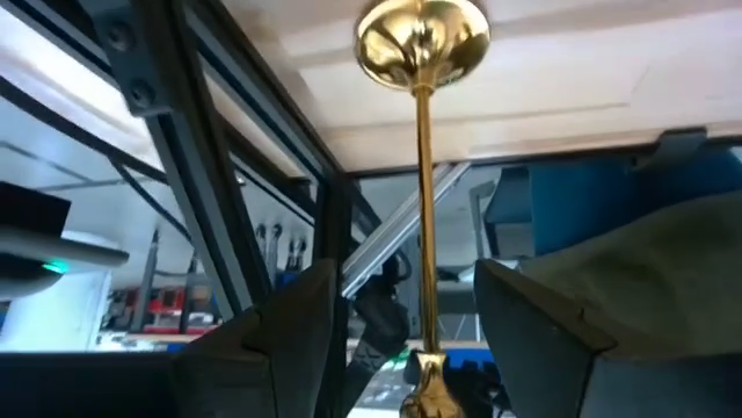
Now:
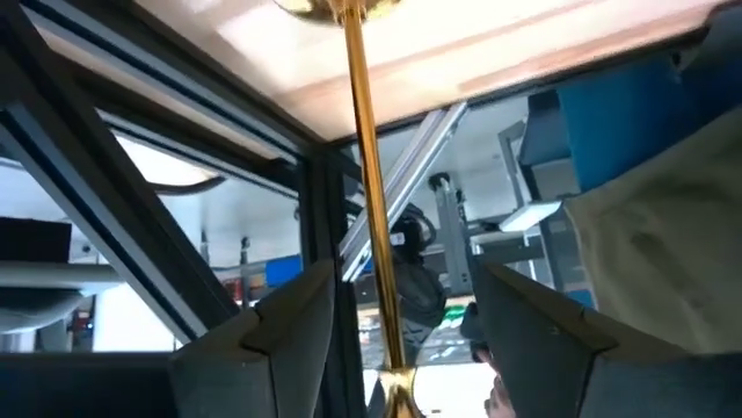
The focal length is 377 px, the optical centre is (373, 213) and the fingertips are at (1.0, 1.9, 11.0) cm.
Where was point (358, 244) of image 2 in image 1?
[361, 266]
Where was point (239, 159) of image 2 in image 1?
[267, 172]
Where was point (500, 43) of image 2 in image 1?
[507, 124]
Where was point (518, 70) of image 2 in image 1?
[516, 146]
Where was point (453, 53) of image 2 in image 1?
[471, 124]
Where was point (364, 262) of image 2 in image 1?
[361, 284]
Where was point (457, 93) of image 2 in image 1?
[464, 154]
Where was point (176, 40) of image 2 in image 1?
[266, 69]
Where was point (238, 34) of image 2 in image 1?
[314, 77]
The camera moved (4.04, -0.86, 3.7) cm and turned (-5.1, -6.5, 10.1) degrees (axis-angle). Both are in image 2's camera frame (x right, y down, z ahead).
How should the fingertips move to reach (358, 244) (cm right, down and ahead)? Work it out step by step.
Same point in image 1: (361, 266)
Lens distortion: small
Corrected for the turn = (361, 266) rotated by (5.1, 6.5, -10.1) degrees = (410, 230)
Shift in x = 410 − 358 = 52 px
Pixels from centre = 410 − 373 = 37 px
Depth = (focal length × move right − pixels from centre × move ahead) / shift = (377 × 4.04 − 37 × 3.7) / 52 = (1523.08 − 136.9) / 52 = 1386.18 / 52 = 26.7 cm
Right of the camera = (x − centre x) × depth / focal length = (358 − 373) × 26.7 / 377 = -1.1 cm
Down from the camera = (y − centre y) × depth / focal length = (244 − 213) × 26.7 / 377 = 2.2 cm
From the fingertips = (right, down, depth) − fingertips = (-1.1, 2.2, 26.7) − (1.0, 1.9, 11.0) = (-2.1, 0.3, 15.7) cm
Would the fingertips close on that exact spot? no
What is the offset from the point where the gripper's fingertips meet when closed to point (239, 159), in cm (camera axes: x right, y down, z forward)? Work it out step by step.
Same point in image 1: (267, 172)
Lens distortion: small
Corrected for the turn = (267, 172) rotated by (5.1, 6.5, -10.1) degrees = (302, 155)
Shift in x = 302 − 239 = 63 px
Pixels from centre = 302 − 373 = -71 px
Depth = (focal length × move right − pixels from centre × move ahead) / shift = (377 × 4.04 − (-71) × 3.7) / 63 = (1523.08 − (-262.7)) / 63 = 1785.78 / 63 = 28.3 cm
Right of the camera = (x − centre x) × depth / focal length = (239 − 373) × 28.3 / 377 = -10.1 cm
Down from the camera = (y − centre y) × depth / focal length = (159 − 213) × 28.3 / 377 = -4.1 cm
From the fingertips = (right, down, depth) − fingertips = (-10.1, -4.1, 28.3) − (1.0, 1.9, 11.0) = (-11.1, -6.0, 17.3) cm
Would the fingertips close on that exact spot? no
